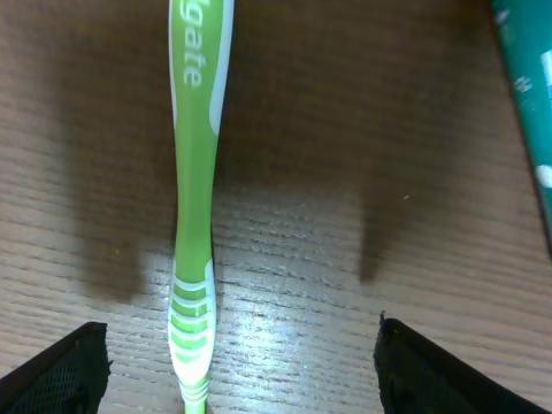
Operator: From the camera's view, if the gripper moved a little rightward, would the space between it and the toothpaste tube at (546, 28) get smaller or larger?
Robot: smaller
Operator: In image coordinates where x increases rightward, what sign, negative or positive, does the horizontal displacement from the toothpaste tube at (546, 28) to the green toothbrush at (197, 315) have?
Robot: negative
